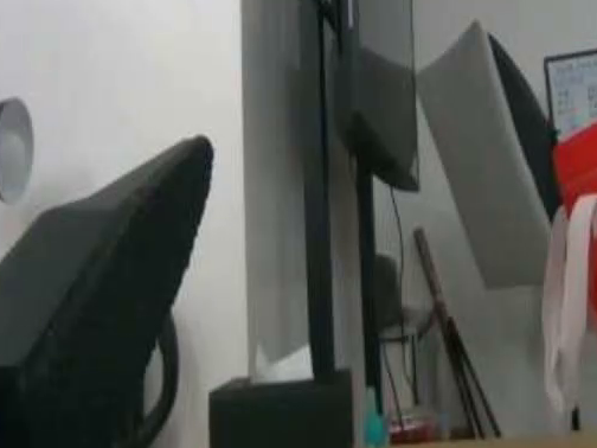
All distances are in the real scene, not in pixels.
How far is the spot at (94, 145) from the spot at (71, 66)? Around 13.3 centimetres, point to point.
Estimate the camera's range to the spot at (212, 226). I'd say 106.0 centimetres.
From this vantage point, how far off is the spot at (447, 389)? Looks like 319.3 centimetres.
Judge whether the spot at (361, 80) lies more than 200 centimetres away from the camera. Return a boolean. false
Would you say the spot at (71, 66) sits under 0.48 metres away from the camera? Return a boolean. false
